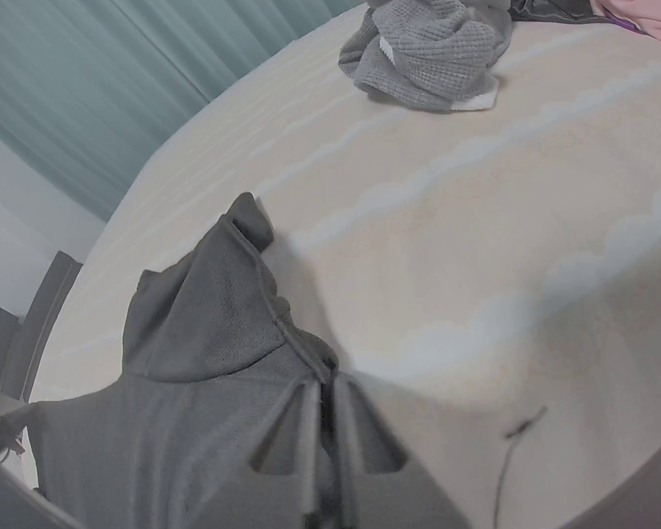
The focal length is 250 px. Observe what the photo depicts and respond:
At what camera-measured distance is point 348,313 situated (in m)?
0.11

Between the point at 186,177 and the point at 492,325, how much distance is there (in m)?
0.42

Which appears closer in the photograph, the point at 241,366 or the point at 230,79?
the point at 241,366

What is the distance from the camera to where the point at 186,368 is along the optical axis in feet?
0.40

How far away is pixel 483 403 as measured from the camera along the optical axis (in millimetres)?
67

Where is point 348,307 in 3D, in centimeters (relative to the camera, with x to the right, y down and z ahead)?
(0.8, 1.8, 10.8)

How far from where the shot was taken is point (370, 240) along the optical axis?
0.390 feet

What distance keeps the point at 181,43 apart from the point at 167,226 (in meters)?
1.31

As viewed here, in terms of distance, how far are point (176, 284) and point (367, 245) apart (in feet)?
0.42

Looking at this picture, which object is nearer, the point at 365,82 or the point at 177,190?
the point at 365,82

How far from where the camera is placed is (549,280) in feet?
0.24

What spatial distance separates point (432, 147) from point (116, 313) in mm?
358

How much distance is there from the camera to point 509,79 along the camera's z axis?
0.12 meters

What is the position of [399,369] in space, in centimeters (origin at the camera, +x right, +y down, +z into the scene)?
(2.4, 3.7, 8.5)

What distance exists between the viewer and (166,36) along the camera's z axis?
0.82 m

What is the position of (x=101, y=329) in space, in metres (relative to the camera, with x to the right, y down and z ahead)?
(-0.294, 0.089, 0.254)

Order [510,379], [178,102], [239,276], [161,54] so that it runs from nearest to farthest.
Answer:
[510,379] < [239,276] < [161,54] < [178,102]

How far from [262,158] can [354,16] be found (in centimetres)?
59.0

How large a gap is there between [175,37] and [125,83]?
42.6 cm

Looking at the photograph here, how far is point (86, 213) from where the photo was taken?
1656 millimetres

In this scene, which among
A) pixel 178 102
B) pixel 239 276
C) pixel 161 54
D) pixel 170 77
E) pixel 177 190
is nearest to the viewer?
pixel 239 276

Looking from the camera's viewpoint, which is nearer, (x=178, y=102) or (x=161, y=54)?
(x=161, y=54)

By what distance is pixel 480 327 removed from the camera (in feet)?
0.26
